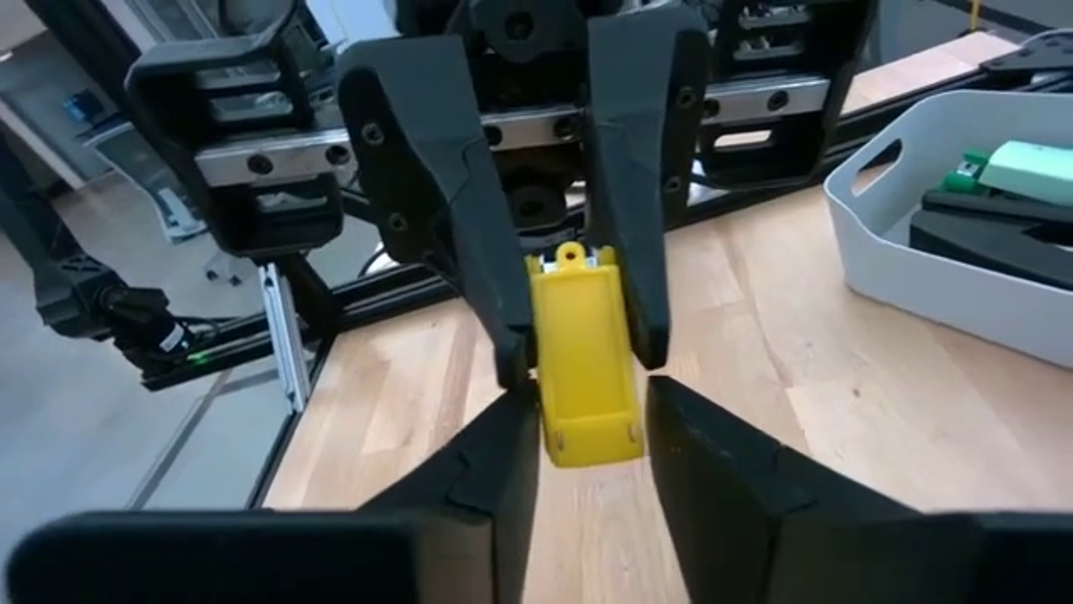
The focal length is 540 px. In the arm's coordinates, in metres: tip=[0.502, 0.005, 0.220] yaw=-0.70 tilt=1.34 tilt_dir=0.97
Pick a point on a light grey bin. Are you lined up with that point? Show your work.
Light grey bin: at (1008, 309)
Going straight down, the gripper lands at: (589, 395)
Error right in the image ≈ 0.189 m
Error up in the image ≈ 0.153 m
Image right, in the arm's axes = (cos(yaw), sin(yaw)) = (cos(-0.70), sin(-0.70)) = (0.765, -0.644)
Image up, in the arm's axes = (-sin(yaw), cos(yaw)) = (0.644, 0.765)
Move = error right × image right + error up × image up = 0.189 × (0.765, -0.644) + 0.153 × (0.644, 0.765) = (0.243, -0.005) m
New position = tip + move = (0.502, 0.005) + (0.243, -0.005) = (0.745, 0.000) m
Length of the move = √(0.243² + (-0.005)²) = 0.243 m
Lined up (within 0.02 m)? 0.243 ≥ 0.02, so no
